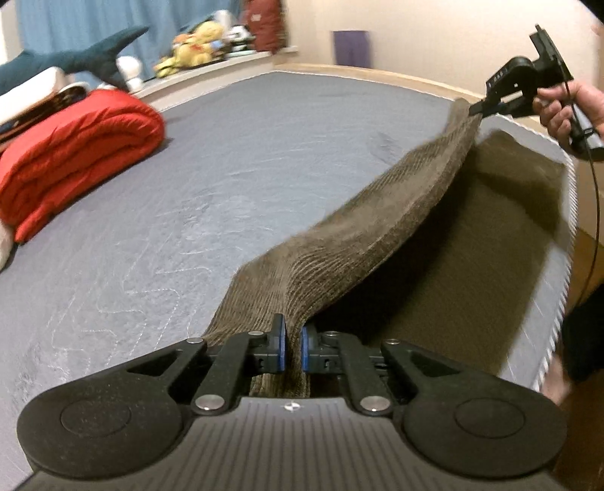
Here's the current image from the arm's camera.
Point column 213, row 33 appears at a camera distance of 121.3 cm.
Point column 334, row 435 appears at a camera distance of 5.1 cm.
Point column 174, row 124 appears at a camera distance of 94.4 cm.
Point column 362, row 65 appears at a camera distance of 130.3 cm.
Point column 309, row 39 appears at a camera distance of 142.5 cm.
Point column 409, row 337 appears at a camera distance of 26.9 cm.
